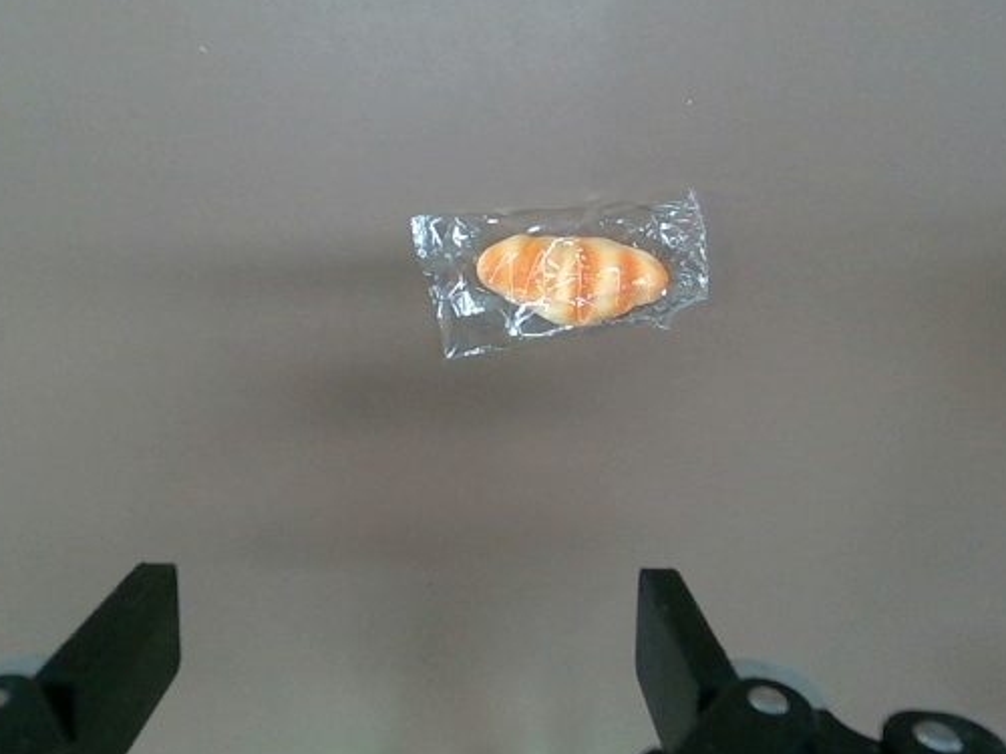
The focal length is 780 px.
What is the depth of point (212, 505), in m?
0.61
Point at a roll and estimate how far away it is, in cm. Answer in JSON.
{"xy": [570, 278], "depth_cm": 53.5}
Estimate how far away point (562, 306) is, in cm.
54.0
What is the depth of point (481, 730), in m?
0.66
